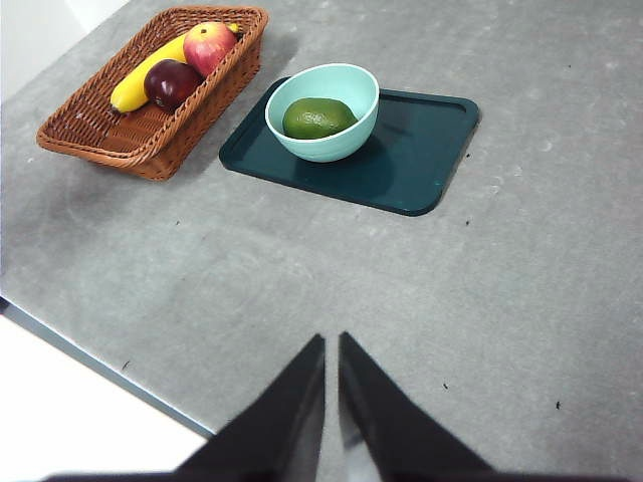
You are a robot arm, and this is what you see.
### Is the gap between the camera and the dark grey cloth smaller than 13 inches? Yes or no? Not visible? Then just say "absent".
absent

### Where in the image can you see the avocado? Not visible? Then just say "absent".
[317, 116]

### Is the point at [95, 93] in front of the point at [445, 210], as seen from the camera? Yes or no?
No

